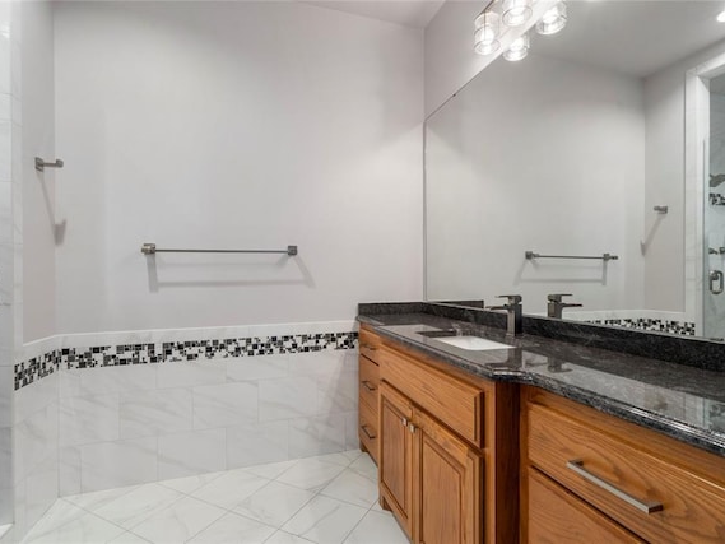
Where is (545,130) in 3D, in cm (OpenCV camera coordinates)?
(77, -59, 161)

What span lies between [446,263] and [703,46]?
147 centimetres

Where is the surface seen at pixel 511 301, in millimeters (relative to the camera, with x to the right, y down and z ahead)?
(629, 123, 1629)

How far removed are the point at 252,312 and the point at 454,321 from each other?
111 centimetres

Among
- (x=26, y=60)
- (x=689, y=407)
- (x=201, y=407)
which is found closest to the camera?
(x=689, y=407)

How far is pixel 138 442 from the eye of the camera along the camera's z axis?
6.70 feet

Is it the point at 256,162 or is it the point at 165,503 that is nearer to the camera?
the point at 165,503

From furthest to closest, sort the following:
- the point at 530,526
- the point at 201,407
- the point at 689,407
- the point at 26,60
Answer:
1. the point at 201,407
2. the point at 26,60
3. the point at 530,526
4. the point at 689,407

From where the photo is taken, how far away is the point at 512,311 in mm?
1611

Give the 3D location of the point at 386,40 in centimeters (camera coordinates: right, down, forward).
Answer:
(15, -144, 244)

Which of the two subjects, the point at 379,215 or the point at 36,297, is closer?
the point at 36,297

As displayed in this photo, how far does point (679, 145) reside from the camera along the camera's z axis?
1074 mm

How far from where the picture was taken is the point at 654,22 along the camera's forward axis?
1131mm

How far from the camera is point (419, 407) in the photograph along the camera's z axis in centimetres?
134

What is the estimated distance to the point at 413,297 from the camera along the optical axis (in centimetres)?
251

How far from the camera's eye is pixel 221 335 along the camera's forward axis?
2.16m

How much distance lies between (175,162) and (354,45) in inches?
49.4

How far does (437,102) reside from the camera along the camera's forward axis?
7.79ft

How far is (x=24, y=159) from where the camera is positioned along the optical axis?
5.58ft

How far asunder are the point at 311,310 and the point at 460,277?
0.88 m

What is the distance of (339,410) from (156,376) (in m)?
1.00

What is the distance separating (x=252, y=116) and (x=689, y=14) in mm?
1913

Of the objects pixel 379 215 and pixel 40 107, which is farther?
pixel 379 215
